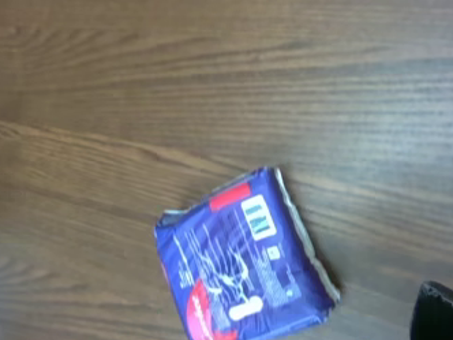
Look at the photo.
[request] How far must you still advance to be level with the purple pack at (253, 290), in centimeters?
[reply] 20.1 centimeters
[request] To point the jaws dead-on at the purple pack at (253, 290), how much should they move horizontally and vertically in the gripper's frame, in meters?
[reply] Right 0.044 meters / down 0.183 meters
